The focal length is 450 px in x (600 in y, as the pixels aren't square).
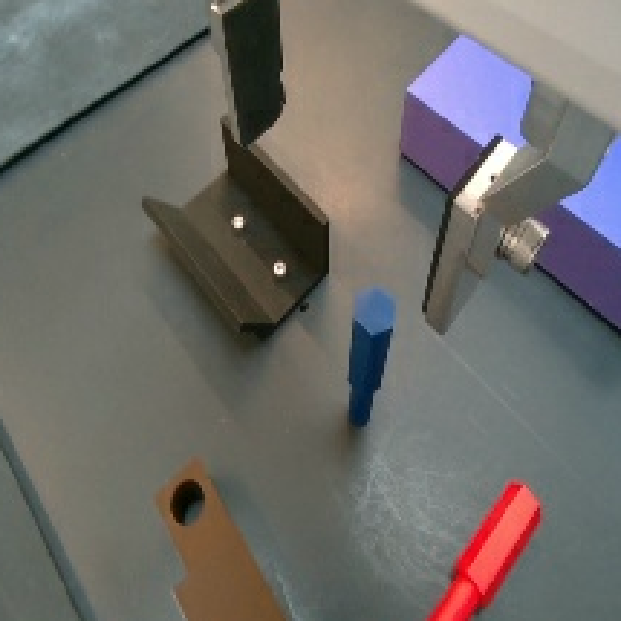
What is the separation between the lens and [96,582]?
271mm

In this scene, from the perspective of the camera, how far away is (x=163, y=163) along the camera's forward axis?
1.347 feet

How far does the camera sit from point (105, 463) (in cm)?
29.9

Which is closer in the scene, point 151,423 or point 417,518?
point 417,518

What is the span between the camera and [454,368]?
32.3 centimetres

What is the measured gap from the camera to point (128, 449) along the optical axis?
0.994ft

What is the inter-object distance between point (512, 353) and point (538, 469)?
0.064m

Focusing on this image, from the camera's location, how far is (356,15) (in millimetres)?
499

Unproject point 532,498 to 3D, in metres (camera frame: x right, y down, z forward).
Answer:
(0.132, 0.084, 0.265)

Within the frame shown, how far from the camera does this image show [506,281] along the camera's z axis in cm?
35.2

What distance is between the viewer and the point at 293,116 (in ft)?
1.421

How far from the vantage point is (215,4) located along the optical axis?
0.455ft

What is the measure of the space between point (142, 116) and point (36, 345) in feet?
0.637

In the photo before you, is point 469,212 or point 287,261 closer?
point 469,212

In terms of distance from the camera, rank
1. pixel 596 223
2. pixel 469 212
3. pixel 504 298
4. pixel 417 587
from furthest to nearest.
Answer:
pixel 504 298, pixel 596 223, pixel 417 587, pixel 469 212

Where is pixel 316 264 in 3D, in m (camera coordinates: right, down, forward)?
(0.005, -0.027, 0.349)

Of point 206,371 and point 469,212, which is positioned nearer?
point 469,212

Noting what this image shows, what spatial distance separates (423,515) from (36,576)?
227 millimetres

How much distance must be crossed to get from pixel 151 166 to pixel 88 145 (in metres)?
0.068

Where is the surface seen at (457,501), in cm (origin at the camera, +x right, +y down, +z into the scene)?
(9.4, 9.1, 28.6)

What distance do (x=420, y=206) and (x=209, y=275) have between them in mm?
185

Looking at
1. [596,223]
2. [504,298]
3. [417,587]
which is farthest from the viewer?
[504,298]

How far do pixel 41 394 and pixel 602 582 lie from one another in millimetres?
375
